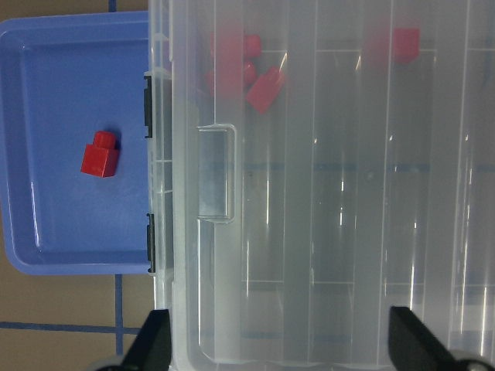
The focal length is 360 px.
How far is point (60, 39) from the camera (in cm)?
46.3
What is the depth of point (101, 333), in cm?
50.7
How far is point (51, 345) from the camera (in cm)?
51.4
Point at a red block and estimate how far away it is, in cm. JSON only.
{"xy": [100, 158], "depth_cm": 45.6}
